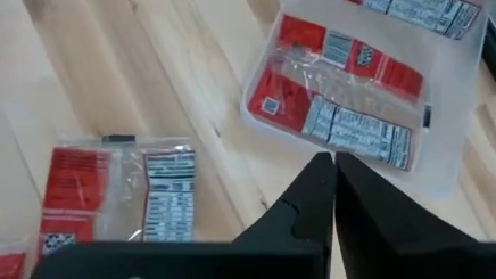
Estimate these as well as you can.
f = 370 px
The axial distance from the jaws to the tub @ (444, 155) is 9.5 in.
Measured along the approach axis, the fingertips are short of the bag @ (341, 98) by 9.4 in.
In the left-right direction, the bag @ (341, 98) is displaced from the claw by 1.2 in right.
